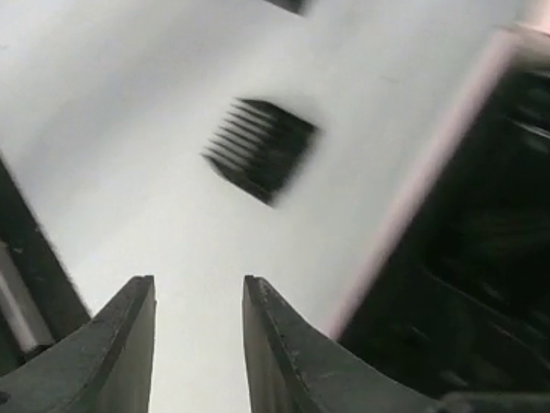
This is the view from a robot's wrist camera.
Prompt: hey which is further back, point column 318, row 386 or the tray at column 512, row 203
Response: Measured from the camera, the farther of point column 318, row 386 and the tray at column 512, row 203 is the tray at column 512, row 203.

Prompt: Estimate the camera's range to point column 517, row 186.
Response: The camera's distance to point column 517, row 186 comes out to 27.2 cm.

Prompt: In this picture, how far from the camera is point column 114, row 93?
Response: In this image, the depth of point column 114, row 93 is roughly 37.5 cm.

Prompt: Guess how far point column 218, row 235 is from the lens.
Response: The estimated depth of point column 218, row 235 from the camera is 33.9 cm.

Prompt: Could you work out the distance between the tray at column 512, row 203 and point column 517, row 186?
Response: The tray at column 512, row 203 and point column 517, row 186 are 0.8 cm apart.

